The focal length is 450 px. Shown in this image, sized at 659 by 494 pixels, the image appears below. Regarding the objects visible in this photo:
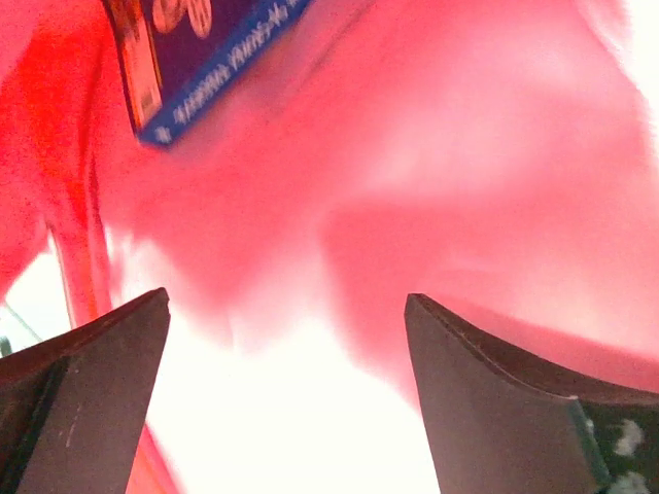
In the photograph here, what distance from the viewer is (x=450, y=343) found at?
0.105m

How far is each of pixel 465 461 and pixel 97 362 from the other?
0.083 m

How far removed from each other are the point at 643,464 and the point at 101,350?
97 millimetres

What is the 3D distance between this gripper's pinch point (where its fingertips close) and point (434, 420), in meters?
0.059

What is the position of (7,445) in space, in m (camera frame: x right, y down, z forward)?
(-0.050, 0.031, 0.066)

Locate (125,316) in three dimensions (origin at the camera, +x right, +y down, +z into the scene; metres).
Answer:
(-0.053, 0.018, 0.113)

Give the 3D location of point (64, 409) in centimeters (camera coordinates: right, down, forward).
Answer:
(-5.1, 3.1, 8.2)

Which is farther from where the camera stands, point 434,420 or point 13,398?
point 434,420

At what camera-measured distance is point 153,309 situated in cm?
13.2

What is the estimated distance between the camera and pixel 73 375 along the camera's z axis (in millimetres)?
85

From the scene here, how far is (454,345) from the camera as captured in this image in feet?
0.334

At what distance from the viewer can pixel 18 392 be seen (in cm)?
6.9

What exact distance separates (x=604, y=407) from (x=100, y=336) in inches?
3.74

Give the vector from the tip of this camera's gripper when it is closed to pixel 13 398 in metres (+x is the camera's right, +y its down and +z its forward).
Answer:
(-0.035, 0.006, -0.081)

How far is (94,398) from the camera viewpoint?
94 mm

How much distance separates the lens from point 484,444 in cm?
8.6

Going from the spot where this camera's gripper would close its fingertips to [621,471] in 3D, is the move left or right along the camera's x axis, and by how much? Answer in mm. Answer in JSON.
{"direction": "right", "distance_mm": 50}

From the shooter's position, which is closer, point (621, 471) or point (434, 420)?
point (621, 471)

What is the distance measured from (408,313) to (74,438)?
0.325 feet

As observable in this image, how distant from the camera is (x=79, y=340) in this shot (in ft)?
0.314

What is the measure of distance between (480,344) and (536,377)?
19 mm

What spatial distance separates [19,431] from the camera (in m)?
0.069
